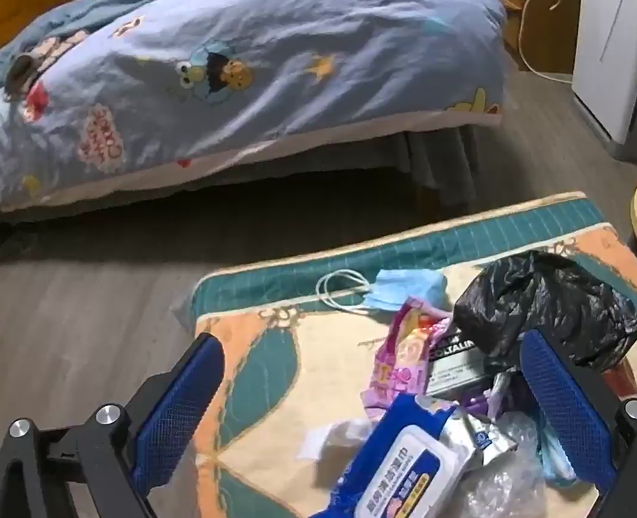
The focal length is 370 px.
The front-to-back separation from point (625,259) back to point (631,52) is 23.1 cm.
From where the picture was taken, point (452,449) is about 20.6 cm away.
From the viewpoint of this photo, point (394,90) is 48.1 cm away.
